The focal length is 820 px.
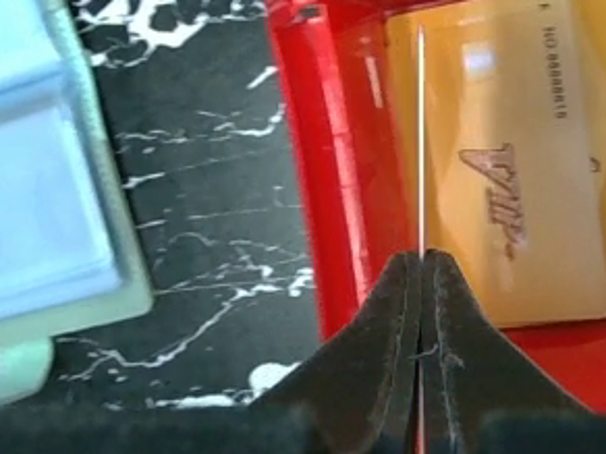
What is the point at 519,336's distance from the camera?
0.745 ft

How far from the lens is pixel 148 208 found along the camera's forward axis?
0.902 ft

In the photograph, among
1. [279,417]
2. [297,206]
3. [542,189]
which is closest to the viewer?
[279,417]

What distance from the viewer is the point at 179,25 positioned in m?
0.261

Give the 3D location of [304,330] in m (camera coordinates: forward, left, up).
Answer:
(0.263, -0.001, -0.032)

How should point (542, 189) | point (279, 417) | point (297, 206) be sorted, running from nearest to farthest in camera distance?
point (279, 417)
point (542, 189)
point (297, 206)

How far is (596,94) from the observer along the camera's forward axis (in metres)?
0.205

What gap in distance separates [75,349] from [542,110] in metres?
0.176

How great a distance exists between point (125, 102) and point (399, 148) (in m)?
0.095

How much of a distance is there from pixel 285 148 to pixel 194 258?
0.048 metres

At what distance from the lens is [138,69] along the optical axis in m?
0.269

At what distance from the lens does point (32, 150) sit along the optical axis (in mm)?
272

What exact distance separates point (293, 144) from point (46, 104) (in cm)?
9.4

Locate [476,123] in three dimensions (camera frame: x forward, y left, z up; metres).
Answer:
(0.224, -0.049, 0.029)

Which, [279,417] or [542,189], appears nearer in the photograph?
[279,417]

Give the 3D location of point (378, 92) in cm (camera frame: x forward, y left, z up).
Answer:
(22.3, -2.1, 3.7)

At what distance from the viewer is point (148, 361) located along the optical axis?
0.283 metres

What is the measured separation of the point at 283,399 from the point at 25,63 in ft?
0.708

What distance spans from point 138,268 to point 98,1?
0.087 meters

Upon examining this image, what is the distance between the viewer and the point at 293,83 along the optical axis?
0.213m

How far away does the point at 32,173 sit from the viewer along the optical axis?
0.898 ft

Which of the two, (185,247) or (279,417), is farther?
(185,247)
